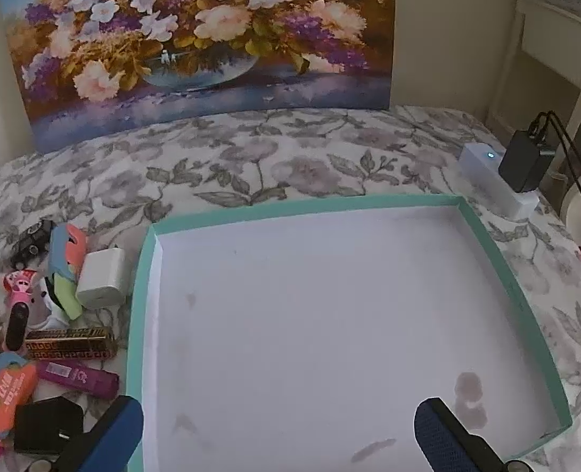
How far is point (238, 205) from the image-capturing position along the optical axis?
31.5 cm

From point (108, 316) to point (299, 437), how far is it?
0.584ft

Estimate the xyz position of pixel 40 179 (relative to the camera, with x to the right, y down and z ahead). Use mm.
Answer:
(-375, -109, 391)

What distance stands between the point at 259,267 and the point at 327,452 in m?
0.150

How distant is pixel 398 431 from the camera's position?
172 millimetres

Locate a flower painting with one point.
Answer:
[196,23]

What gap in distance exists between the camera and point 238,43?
0.406m

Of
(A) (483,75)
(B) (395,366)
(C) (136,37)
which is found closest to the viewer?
(B) (395,366)

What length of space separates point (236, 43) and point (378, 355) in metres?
0.431

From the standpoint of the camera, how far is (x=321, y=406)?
18.5cm

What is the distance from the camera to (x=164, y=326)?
0.735ft

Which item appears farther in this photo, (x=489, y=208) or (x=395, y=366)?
(x=489, y=208)

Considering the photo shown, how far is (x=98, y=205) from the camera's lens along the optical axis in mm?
329

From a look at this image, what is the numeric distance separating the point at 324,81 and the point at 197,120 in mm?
195

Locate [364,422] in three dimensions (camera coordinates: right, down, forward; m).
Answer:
(0.048, 0.115, 0.177)

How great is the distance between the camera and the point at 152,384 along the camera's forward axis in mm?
191

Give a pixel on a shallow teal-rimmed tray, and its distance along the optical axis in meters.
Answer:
(515, 295), 0.222 meters

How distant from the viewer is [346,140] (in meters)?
0.406

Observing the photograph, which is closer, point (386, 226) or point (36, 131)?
point (386, 226)

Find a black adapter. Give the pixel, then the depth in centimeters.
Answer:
(523, 162), 29.0 centimeters
